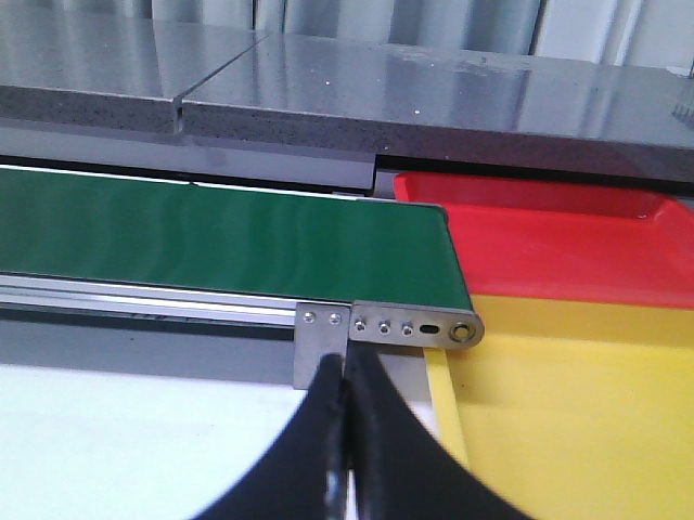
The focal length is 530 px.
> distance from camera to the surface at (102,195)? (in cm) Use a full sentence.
The surface at (102,195) is at a depth of 42.3cm.
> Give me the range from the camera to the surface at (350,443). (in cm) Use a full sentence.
Relative to the camera, the surface at (350,443) sits at a depth of 9.2cm.
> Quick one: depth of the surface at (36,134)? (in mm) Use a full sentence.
The depth of the surface at (36,134) is 639mm.
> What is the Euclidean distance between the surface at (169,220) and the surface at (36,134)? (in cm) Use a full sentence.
The vector from the surface at (169,220) to the surface at (36,134) has a length of 36.1cm.
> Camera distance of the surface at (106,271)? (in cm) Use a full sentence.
The estimated depth of the surface at (106,271) from the camera is 33.0cm.
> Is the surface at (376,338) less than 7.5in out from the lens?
No.
